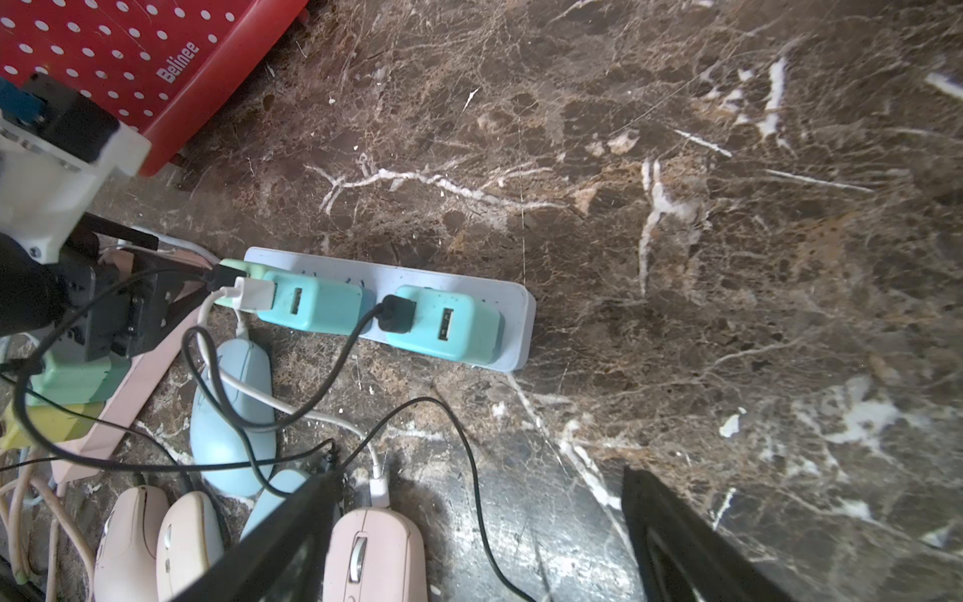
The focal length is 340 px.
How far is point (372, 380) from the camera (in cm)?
23.5
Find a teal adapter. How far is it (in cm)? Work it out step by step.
Position in the image: (313, 306)
Opposite edges: (304, 330), (315, 277)
Size in the image = sqrt((315 - 304)**2 + (330 - 277)**2) = 54 px
Actual size ~ 2.5 cm
Depth = focal length * actual size / size in the image = 340 * 2.5 / 54 = 15.7 cm
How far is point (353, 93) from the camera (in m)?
0.285
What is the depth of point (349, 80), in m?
0.289
